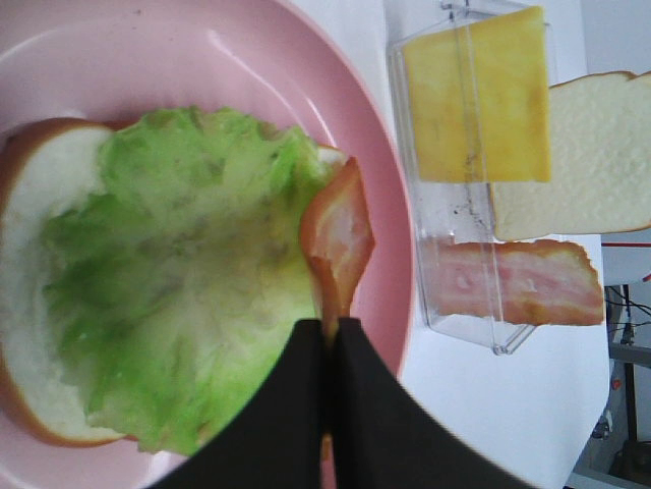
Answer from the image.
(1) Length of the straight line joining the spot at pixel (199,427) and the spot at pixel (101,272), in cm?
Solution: 6.1
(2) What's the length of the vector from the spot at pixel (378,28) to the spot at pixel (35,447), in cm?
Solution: 24.9
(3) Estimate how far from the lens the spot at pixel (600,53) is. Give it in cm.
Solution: 57.9
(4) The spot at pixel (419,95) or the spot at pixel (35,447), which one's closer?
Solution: spot at pixel (35,447)
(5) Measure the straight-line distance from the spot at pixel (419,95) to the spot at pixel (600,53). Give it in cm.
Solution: 41.5
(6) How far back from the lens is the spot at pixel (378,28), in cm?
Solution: 28.3
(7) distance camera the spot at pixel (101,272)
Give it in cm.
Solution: 13.8
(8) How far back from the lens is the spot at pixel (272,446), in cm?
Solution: 6.9
